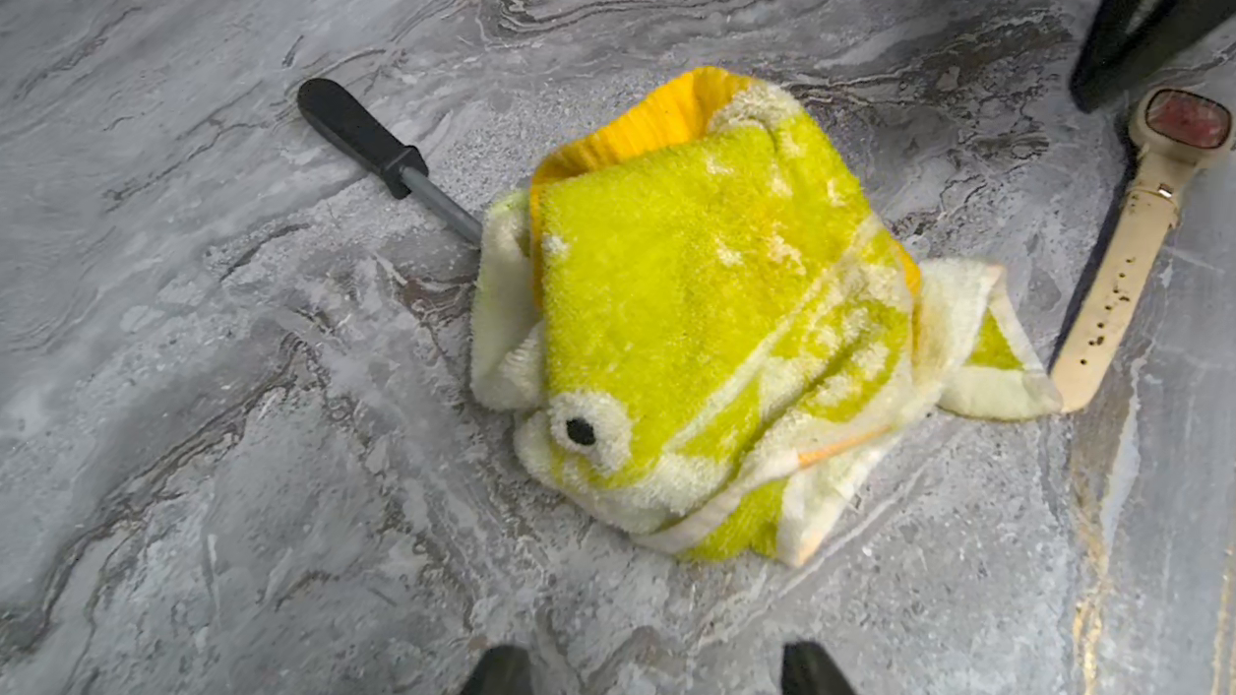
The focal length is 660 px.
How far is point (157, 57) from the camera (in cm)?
34.9
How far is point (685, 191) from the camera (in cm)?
17.5
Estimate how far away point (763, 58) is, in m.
0.311
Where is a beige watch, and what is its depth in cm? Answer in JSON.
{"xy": [1182, 126], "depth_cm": 25.5}
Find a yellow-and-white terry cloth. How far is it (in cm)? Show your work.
Pixel: (716, 339)
Endpoints: (614, 123), (843, 508)
Span in the image = sqrt((843 - 614)^2 + (508 - 123)^2) = 448 px
Actual span ≈ 12.6 cm
Depth = focal length * actual span / span in the image = 660 * 12.6 / 448 = 18.6 cm
